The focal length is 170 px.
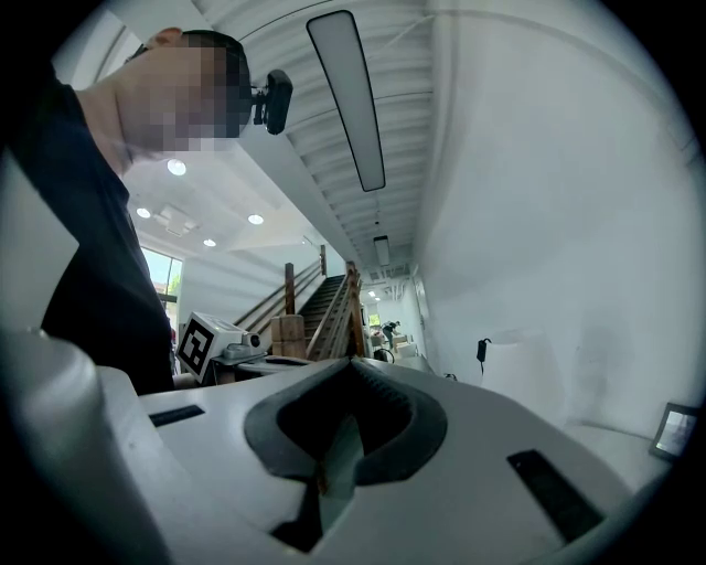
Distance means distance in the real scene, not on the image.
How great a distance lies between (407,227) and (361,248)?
979 mm

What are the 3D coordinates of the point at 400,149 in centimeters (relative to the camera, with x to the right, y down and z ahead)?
(44.9, -119.3, 130.2)

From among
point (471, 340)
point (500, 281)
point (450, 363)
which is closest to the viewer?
point (500, 281)

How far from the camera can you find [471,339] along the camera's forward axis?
1.085 metres

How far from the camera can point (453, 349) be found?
5.022 feet

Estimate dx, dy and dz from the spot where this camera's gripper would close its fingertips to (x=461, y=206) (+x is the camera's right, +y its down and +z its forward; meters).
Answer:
(0.701, -0.502, 0.801)

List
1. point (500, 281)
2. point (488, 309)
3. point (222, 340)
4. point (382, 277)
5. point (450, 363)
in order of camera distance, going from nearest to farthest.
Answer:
point (222, 340) → point (500, 281) → point (488, 309) → point (450, 363) → point (382, 277)

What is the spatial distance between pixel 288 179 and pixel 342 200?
2.403 ft

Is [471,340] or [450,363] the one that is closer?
[471,340]

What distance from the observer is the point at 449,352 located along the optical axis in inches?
66.77

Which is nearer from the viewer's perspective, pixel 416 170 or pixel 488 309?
pixel 488 309

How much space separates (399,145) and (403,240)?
194.6 cm

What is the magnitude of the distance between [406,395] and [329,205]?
2146mm

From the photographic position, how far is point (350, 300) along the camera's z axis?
3009 mm

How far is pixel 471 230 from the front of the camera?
2.814ft

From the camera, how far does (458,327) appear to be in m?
1.363

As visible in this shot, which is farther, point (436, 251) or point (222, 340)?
point (436, 251)

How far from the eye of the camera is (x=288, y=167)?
124.6 cm

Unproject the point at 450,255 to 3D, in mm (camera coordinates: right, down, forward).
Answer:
(838, -187, 1304)

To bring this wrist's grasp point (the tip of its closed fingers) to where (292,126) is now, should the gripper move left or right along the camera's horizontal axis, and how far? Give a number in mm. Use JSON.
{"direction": "left", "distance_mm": 454}

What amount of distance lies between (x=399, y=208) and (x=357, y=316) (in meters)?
1.917

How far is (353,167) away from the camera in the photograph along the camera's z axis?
147.0cm

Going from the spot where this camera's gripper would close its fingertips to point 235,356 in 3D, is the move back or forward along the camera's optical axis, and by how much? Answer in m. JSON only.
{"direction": "forward", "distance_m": 0.074}

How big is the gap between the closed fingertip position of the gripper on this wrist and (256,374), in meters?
0.121

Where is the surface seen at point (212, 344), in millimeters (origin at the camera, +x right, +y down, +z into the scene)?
(-180, 87, 168)

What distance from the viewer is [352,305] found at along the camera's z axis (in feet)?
9.914

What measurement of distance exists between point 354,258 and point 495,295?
2.754 m
